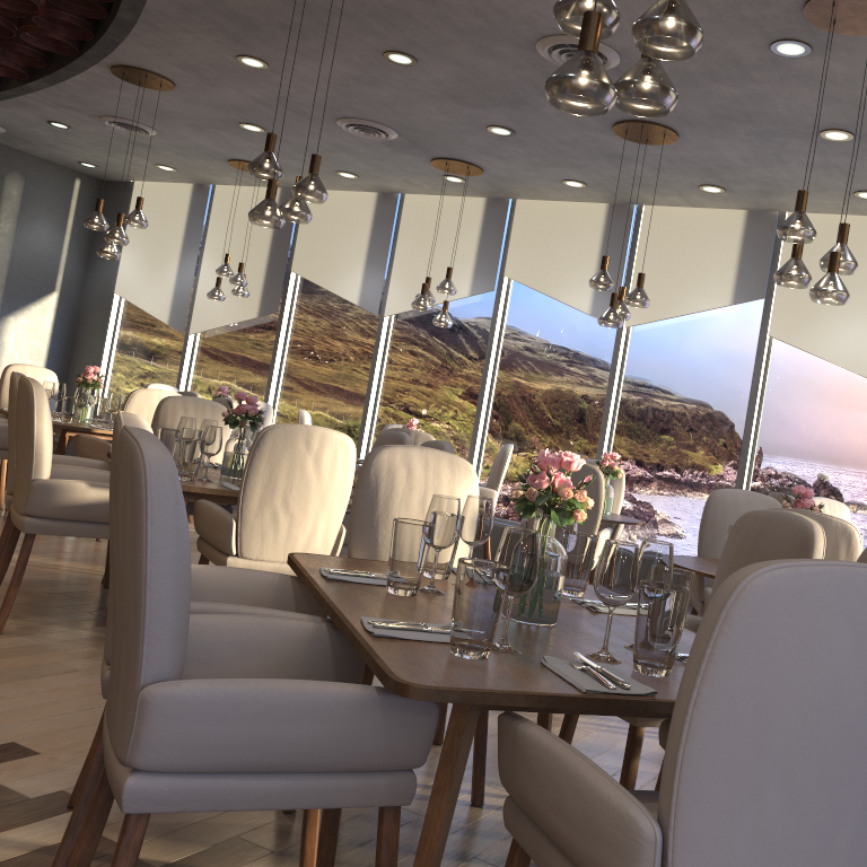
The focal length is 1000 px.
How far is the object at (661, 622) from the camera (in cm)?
202.1
